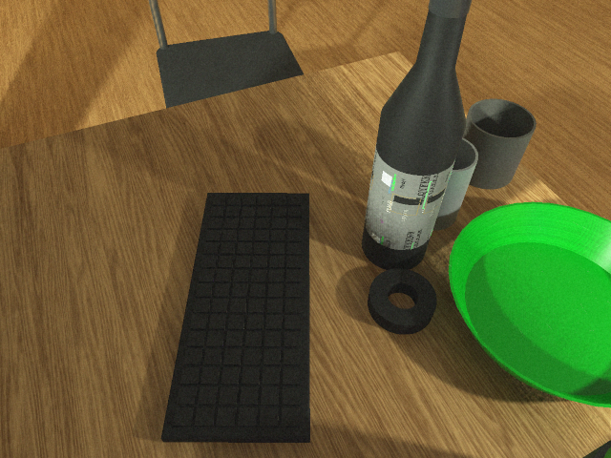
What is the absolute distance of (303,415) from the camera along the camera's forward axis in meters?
0.429

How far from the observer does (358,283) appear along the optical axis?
53.7 cm

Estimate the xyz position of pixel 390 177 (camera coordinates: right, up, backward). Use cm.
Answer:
(8.0, 4.8, -45.0)

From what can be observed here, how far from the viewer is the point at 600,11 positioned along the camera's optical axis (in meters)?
2.789

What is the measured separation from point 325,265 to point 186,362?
0.612 feet

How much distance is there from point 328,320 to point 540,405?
0.216 meters

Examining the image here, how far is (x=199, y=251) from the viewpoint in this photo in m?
0.548

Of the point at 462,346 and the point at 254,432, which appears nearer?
the point at 254,432

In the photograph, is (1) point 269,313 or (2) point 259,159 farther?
(2) point 259,159

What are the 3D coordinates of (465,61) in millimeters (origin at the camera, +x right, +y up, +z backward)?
(812, 851, -2432)

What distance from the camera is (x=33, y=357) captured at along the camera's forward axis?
0.478 meters

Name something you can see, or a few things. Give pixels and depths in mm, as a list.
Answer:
- bottle (417, 145): 409 mm
- mug (494, 148): 585 mm

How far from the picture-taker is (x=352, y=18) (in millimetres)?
2722

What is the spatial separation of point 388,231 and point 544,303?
0.189 m

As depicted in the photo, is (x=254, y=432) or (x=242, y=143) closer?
(x=254, y=432)

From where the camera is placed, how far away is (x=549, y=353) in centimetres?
47.9

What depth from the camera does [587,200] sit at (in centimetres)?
180.1

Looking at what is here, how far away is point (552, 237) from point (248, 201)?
0.366 meters
